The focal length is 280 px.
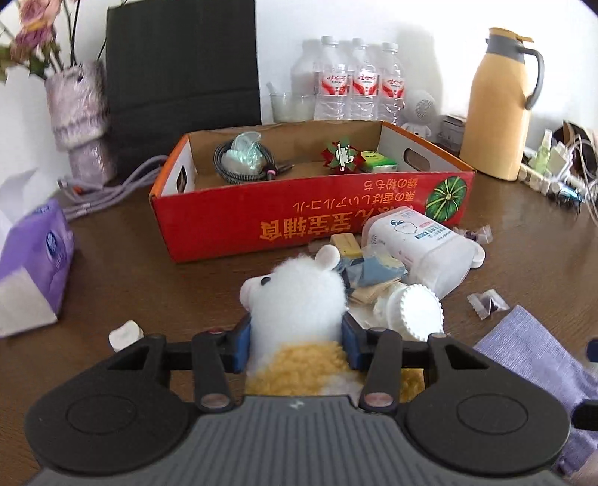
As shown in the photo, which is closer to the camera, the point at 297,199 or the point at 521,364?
the point at 521,364

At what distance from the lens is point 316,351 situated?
0.11m

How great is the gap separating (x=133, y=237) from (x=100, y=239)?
5.4 cm

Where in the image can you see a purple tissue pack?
[34,262]

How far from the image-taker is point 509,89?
0.34 metres

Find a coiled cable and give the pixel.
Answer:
(244,177)

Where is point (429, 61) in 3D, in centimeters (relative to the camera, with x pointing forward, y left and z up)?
(48.4, -30.5, 43.9)

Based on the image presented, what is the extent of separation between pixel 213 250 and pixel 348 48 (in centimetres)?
47.7

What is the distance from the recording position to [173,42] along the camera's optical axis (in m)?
0.31

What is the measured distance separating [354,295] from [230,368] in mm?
103

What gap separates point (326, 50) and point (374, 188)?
38.1 cm

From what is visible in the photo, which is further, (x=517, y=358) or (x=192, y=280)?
(x=192, y=280)

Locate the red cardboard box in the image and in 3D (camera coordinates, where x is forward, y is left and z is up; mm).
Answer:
[299, 209], at (237, -1, 35)

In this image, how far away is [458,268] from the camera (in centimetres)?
19.8

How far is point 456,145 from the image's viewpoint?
0.55 m

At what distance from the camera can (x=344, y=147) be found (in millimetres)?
393

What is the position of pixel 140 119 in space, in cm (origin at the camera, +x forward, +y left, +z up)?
(36.7, 25.8, 21.5)

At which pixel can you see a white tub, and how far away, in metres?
[419, 247], 0.196 metres

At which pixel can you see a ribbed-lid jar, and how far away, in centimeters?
(415, 310), 15.2 centimeters

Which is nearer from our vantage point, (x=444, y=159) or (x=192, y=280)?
(x=192, y=280)

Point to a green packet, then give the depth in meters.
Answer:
(378, 161), 0.401 meters

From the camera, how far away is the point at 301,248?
26.5 cm

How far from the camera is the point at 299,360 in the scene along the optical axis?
0.346 ft
